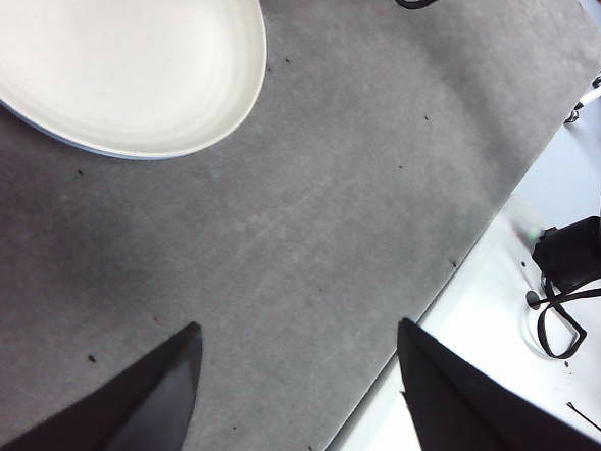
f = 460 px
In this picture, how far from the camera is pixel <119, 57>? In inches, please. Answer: The depth is 13.2 inches.
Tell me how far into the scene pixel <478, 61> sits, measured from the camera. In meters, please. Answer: 0.582 meters.
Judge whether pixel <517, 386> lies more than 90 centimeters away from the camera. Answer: No
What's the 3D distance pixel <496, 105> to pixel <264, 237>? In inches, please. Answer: Straight line: 14.7 inches.
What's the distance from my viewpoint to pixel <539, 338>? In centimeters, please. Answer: It's 46.0 centimeters away.
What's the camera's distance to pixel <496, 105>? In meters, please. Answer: Maybe 0.569 meters.
